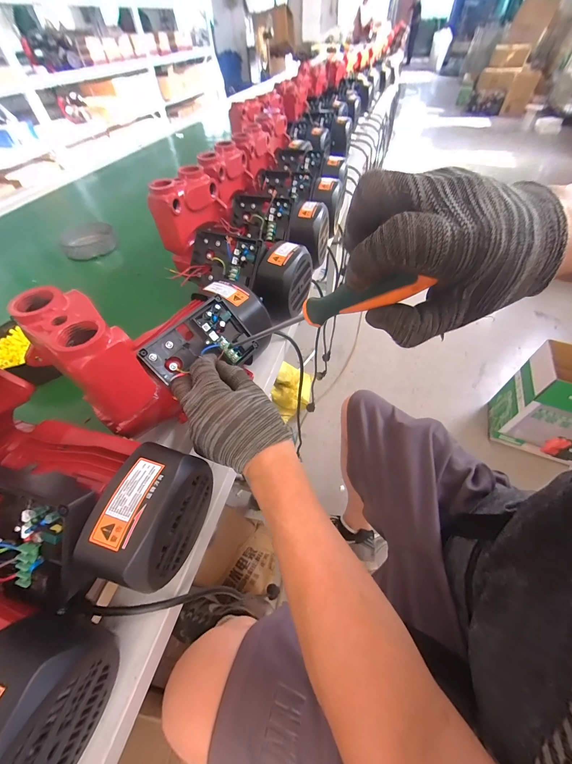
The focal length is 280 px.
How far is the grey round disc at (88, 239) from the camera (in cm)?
72.0
